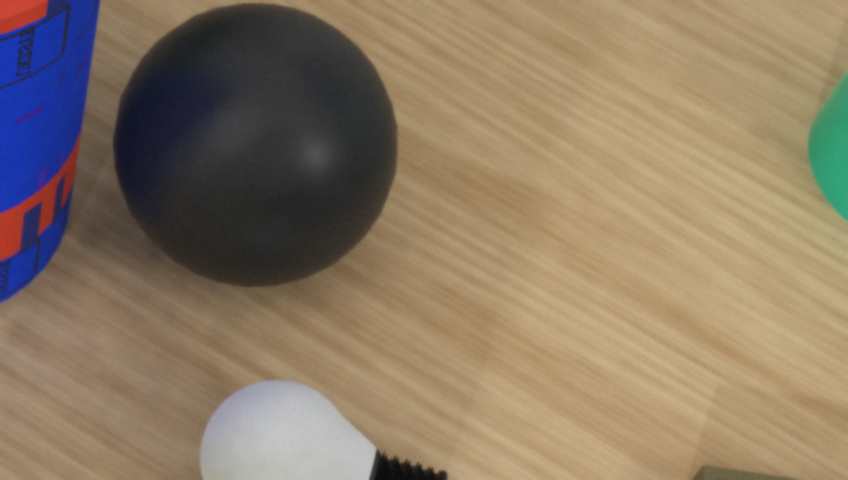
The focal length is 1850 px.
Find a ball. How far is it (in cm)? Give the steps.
Position in the image: (255, 144)
Edges: (113, 145), (397, 145)
Size in pixels = 397 - 113 = 284 px
Actual size ≈ 6.5 cm
Depth = focal length · actual size / size in pixels = 1850 · 6.5 / 284 = 42.3 cm
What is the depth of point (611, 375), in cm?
46.3
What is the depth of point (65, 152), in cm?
40.2
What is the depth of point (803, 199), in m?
0.51
